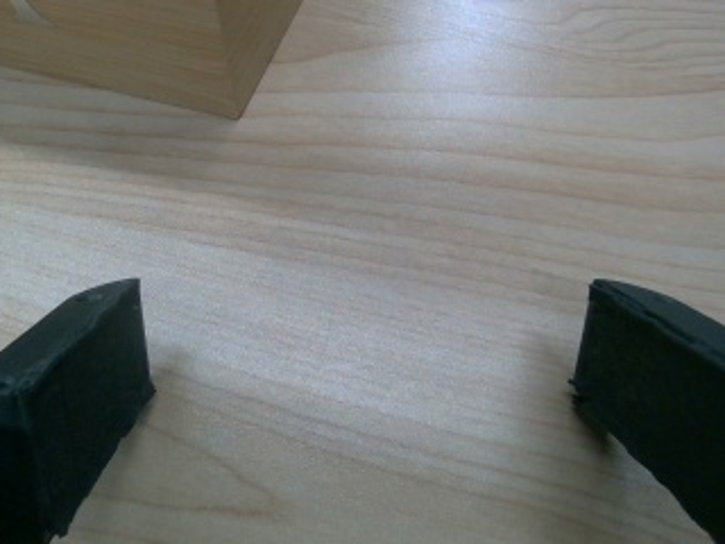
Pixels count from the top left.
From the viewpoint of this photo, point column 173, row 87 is 125 mm away.
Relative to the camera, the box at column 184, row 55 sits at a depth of 116 mm.
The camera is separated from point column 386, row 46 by 147 mm.
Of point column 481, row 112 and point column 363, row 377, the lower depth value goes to point column 363, row 377.
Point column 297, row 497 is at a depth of 88 mm.
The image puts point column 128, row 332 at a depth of 76 mm.
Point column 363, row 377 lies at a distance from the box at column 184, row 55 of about 87 mm.
